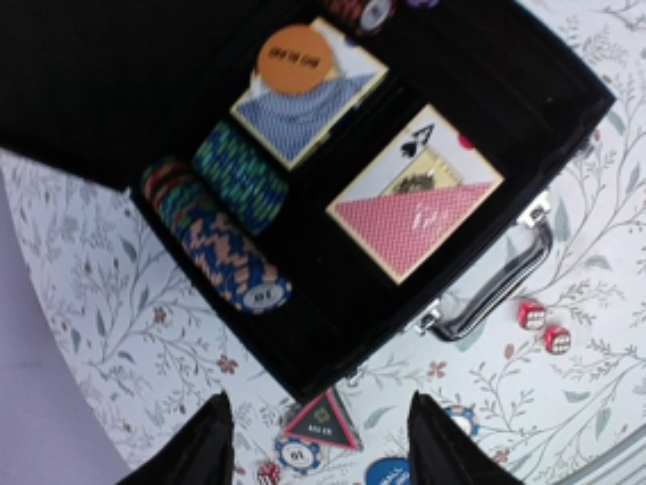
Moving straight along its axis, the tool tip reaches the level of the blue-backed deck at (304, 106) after 0.158m.
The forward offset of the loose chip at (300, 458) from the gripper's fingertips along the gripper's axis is 0.082m.
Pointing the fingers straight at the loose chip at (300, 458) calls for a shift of 0.017m to the left and 0.185m down.
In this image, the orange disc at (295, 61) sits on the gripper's left.
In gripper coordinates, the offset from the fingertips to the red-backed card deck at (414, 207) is 0.054m to the right, 0.019m up and 0.122m forward.
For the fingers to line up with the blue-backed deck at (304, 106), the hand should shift 0.011m to the left.
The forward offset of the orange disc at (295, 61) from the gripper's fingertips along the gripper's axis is 0.162m.
